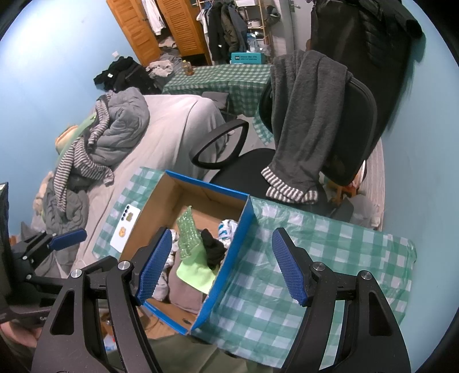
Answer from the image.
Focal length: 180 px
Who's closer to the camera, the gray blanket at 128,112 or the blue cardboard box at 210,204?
The blue cardboard box.
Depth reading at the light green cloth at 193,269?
About 35.6 centimetres.
